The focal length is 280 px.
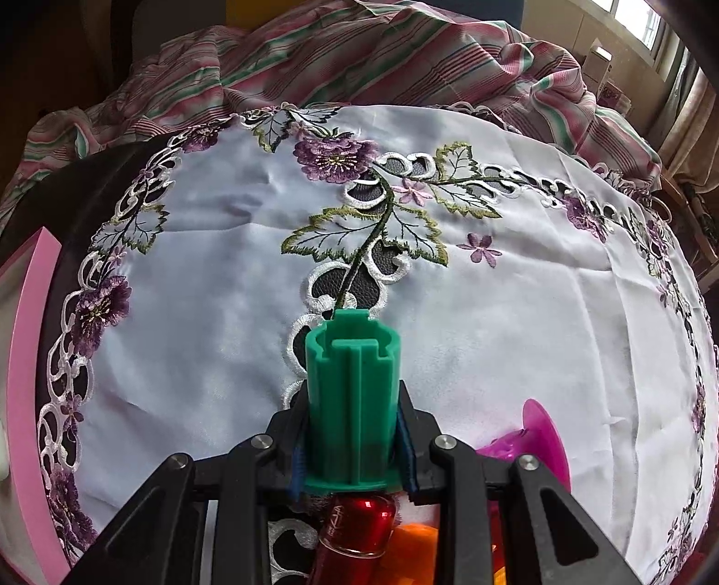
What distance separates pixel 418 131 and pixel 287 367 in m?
0.221

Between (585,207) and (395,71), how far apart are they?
28.9 cm

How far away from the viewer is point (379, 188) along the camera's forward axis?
0.184m

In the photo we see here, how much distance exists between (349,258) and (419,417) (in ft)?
0.308

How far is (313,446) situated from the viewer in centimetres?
8.5

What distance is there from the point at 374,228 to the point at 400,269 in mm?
32

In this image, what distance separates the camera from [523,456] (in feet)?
0.215

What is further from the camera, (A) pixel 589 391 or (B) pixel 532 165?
(B) pixel 532 165

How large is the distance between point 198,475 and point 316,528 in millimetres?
64

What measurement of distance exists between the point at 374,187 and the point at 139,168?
22.9 cm

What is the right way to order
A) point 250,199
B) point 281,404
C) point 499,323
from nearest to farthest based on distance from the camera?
point 281,404, point 499,323, point 250,199

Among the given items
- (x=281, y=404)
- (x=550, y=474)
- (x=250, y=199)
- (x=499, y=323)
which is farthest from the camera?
(x=250, y=199)

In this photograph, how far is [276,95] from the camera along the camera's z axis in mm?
359

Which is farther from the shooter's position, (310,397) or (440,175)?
(440,175)

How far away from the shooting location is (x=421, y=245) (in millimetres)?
163

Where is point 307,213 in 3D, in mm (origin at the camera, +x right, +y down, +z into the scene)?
(-32, -49, 168)

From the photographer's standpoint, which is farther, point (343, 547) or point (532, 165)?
point (532, 165)

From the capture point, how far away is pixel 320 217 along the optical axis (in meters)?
0.167

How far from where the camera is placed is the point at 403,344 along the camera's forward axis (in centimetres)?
13.5

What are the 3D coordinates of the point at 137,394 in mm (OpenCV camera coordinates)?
(-116, 51, 106)

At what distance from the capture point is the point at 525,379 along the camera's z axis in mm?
130

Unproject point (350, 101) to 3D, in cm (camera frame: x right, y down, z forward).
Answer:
(-1.0, -26.7, 32.9)

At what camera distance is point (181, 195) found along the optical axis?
0.172 metres
